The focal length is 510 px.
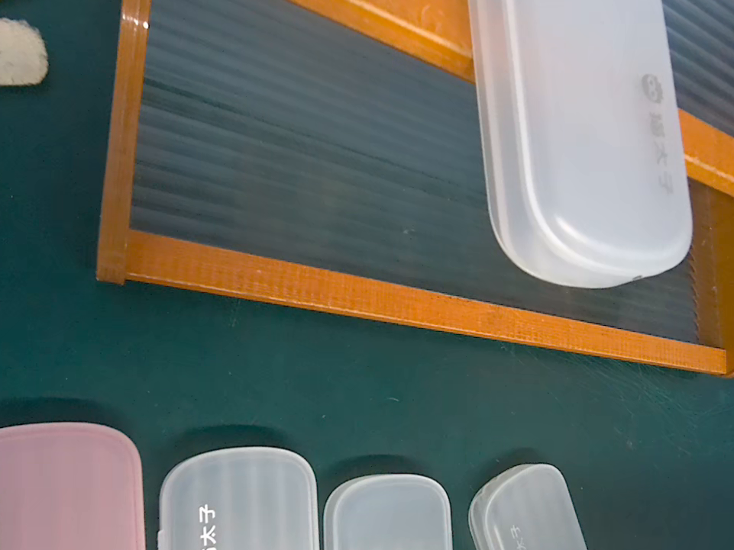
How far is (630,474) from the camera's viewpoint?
370 mm

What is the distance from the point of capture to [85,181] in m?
0.252

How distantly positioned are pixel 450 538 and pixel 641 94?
223 millimetres

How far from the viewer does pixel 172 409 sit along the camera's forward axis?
243 mm

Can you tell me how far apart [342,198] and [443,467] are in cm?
16.1

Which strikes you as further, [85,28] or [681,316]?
[681,316]

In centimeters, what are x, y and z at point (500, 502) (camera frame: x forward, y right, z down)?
(29.7, 8.2, 13.1)

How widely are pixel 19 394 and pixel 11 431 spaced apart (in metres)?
0.018

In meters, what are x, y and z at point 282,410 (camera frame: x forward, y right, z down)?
(0.266, -0.045, 0.068)

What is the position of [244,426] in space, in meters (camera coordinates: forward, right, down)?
(0.256, -0.062, 0.073)

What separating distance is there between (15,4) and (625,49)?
26.2 cm

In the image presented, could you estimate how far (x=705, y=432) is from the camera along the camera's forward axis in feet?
1.384

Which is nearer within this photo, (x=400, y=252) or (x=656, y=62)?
(x=656, y=62)

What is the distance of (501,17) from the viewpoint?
0.488ft

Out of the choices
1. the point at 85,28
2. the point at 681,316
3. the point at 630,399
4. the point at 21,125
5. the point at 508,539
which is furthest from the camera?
the point at 681,316

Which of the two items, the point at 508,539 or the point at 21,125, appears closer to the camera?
the point at 21,125

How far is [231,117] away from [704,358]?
1.288 feet

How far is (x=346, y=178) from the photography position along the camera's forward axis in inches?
11.96

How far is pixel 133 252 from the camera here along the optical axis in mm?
233

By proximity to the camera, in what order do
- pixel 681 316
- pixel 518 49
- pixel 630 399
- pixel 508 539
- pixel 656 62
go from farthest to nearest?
1. pixel 681 316
2. pixel 630 399
3. pixel 508 539
4. pixel 656 62
5. pixel 518 49

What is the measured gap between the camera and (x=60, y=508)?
0.202 metres

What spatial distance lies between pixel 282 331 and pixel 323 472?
2.94 inches

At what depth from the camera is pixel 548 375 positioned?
355 millimetres
